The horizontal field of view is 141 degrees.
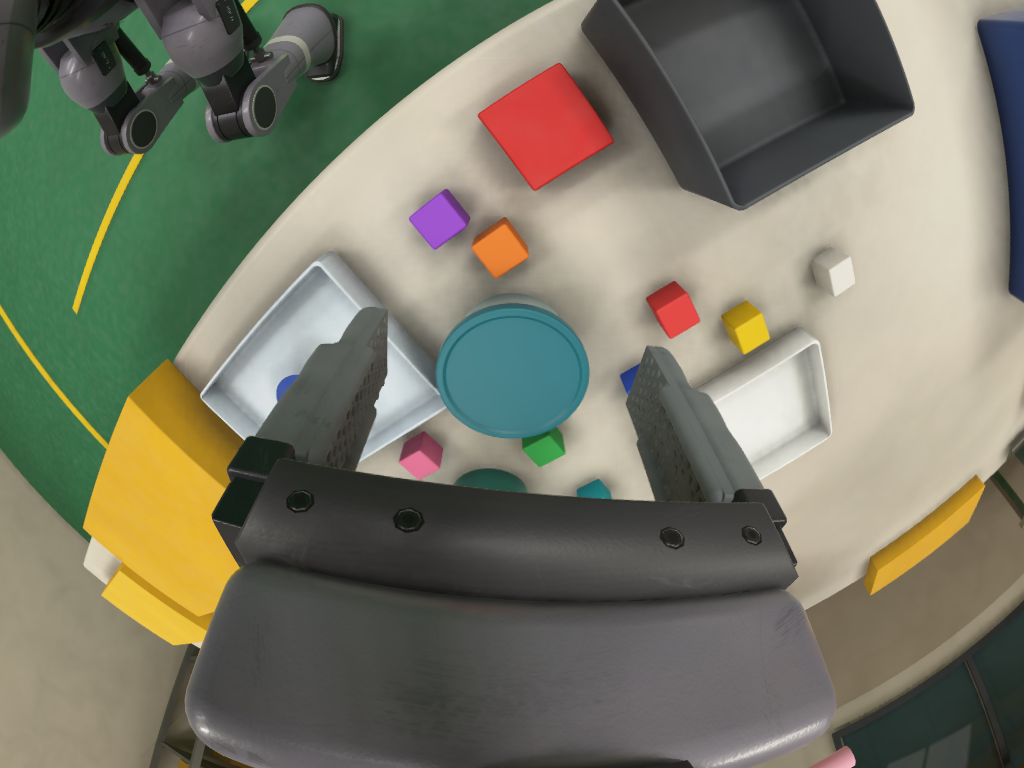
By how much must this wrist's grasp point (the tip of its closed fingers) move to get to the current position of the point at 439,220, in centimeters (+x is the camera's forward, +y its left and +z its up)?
(9.2, 4.7, 9.3)

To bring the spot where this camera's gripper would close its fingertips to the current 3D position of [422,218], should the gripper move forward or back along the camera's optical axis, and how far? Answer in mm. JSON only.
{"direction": "forward", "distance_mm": 91}

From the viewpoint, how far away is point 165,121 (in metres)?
0.55

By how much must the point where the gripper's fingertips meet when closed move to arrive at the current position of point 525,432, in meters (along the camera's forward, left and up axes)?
(0.152, -0.009, -0.045)

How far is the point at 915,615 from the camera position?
163.5 centimetres

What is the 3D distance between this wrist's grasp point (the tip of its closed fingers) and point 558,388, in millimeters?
136

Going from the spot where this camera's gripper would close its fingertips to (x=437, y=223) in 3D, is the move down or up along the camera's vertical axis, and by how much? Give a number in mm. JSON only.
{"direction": "up", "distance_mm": 92}

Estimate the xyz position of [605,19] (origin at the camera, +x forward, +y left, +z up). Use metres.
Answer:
(0.156, -0.049, 0.191)

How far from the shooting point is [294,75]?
58.1 cm

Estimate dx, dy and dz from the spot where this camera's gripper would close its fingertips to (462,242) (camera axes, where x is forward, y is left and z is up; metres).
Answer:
(0.128, 0.036, 0.090)

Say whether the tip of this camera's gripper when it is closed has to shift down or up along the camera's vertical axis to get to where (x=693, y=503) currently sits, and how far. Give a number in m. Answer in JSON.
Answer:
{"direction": "down", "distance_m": 0.032}

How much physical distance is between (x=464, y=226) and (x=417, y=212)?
0.03 m

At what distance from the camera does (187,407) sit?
32.6 cm

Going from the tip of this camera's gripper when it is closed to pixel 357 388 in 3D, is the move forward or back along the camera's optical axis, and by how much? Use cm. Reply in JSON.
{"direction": "back", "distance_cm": 4.8}

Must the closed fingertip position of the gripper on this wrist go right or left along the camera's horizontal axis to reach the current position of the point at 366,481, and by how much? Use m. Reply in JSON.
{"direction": "left", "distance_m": 0.025}

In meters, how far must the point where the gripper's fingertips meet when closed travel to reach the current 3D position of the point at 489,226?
0.16

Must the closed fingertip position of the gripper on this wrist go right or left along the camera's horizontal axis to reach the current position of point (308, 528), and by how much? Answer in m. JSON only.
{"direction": "left", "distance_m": 0.031}

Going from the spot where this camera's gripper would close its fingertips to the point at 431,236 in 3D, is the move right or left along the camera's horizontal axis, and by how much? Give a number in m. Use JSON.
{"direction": "left", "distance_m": 0.052}

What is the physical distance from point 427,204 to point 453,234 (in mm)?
26

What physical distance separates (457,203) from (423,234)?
3.3 cm
